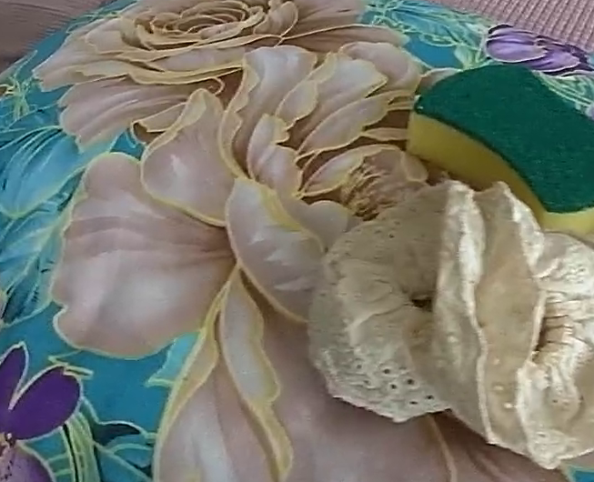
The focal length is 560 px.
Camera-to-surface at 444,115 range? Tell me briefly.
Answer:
Roughly 228 millimetres.
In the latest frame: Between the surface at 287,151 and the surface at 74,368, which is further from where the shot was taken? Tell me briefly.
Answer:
It's the surface at 287,151.
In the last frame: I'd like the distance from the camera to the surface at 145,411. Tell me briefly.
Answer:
About 183 millimetres.
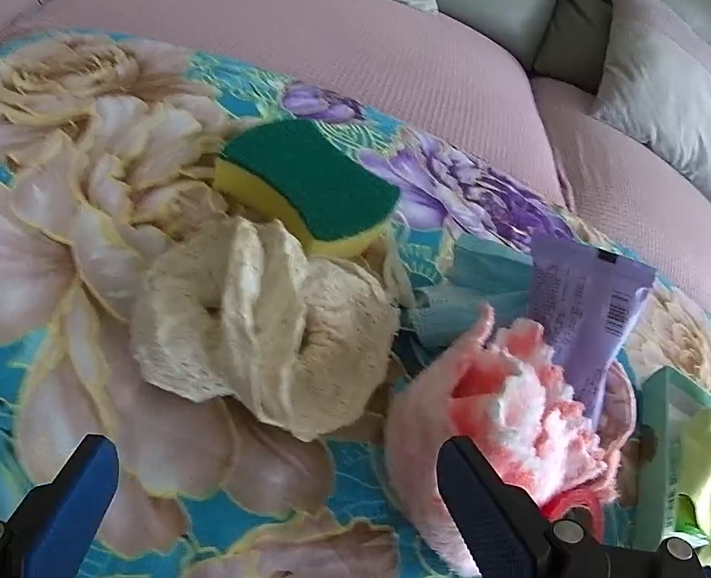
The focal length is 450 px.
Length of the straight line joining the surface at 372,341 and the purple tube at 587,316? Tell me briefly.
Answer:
Estimated: 96 millimetres.
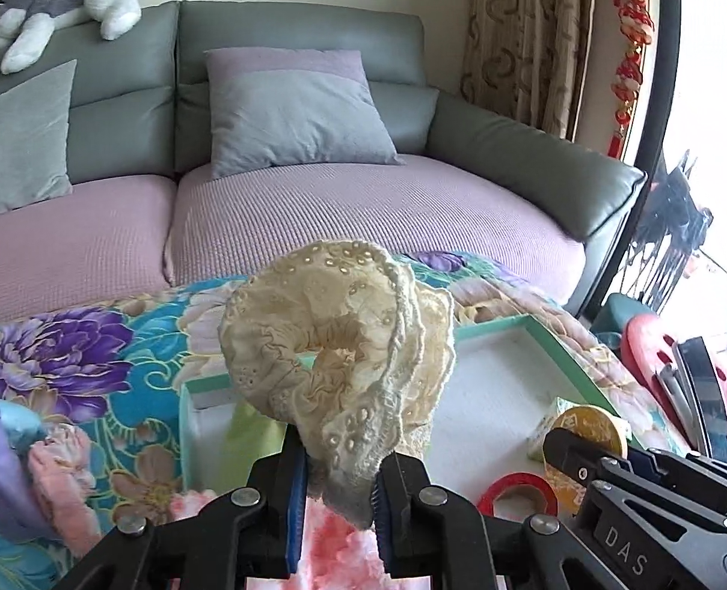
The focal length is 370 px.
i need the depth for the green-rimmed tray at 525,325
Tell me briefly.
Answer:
Maybe 309 millimetres.
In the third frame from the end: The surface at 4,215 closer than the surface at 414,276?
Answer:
Nope.
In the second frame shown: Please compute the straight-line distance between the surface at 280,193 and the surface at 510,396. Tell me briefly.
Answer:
Best guess: 151 millimetres.
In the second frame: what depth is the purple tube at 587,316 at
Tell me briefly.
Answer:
Roughly 171 millimetres.
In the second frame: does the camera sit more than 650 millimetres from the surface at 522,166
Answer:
Nope.
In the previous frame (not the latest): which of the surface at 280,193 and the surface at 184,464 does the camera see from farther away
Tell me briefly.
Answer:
That's the surface at 280,193.
